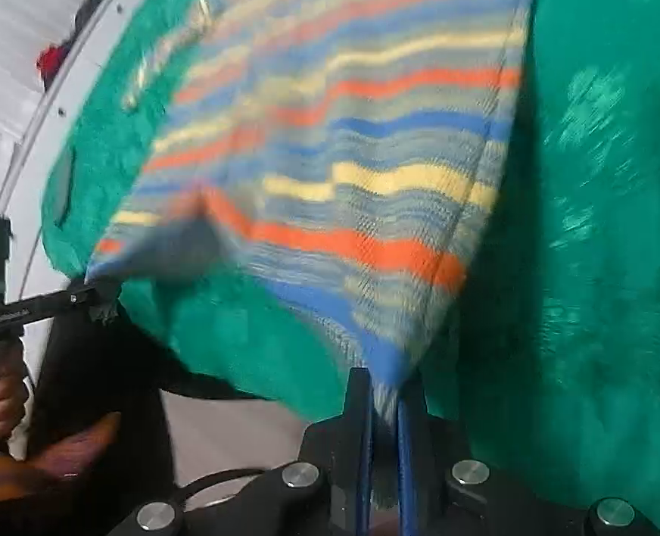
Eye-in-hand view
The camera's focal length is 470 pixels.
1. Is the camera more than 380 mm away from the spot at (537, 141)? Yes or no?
no
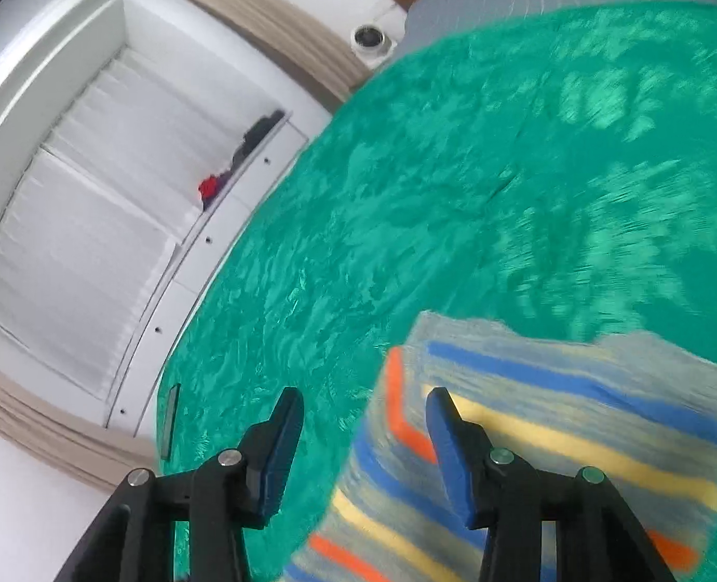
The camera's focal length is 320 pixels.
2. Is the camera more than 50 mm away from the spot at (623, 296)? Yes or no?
yes
